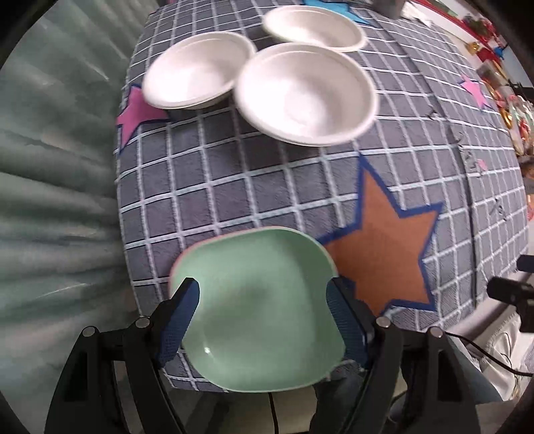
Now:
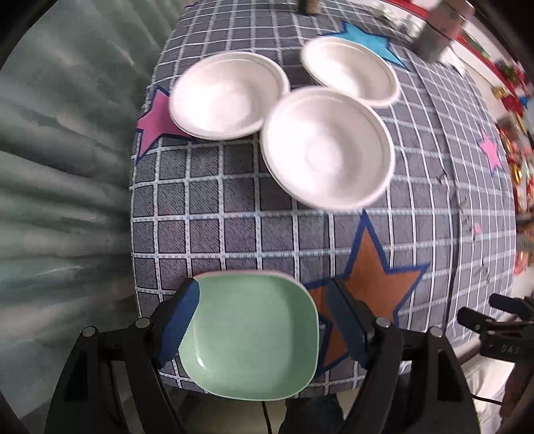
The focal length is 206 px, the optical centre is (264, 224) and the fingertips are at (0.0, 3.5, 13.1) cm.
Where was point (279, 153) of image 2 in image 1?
[257, 105]
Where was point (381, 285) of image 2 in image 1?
[398, 231]
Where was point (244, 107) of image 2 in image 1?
[216, 82]
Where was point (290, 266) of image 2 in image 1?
[291, 223]
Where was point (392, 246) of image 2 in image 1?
[400, 186]
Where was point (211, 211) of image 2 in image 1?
[198, 182]
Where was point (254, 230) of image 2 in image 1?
[246, 191]
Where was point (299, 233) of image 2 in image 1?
[295, 185]
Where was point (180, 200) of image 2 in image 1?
[165, 178]
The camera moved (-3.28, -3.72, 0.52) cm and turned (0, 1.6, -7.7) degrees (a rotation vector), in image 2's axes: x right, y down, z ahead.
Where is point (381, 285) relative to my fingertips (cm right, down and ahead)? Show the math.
Match in image 1: (398, 231)
Lens distortion: too large to triangulate
Depth by eye: about 25.4 cm
Right of the camera: about 17.0 cm
Down from the camera: about 8.7 cm
From the fingertips = (right, down, depth) - fingertips = (17.0, 8.7, 25.4) - (0.0, 3.5, 13.1) = (17.0, 5.2, 12.3) cm
Between the fingers? no
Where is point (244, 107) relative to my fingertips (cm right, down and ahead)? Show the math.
Match in image 1: (216, 82)
Lens distortion: too large to triangulate
Depth by eye: about 27.5 cm
Right of the camera: about -3.1 cm
Down from the camera: about -17.8 cm
From the fingertips = (right, down, depth) - fingertips = (-3.1, -17.8, 27.5) - (0.0, 3.5, 13.1) = (-3.1, -21.3, 14.4) cm
Between the fingers? no
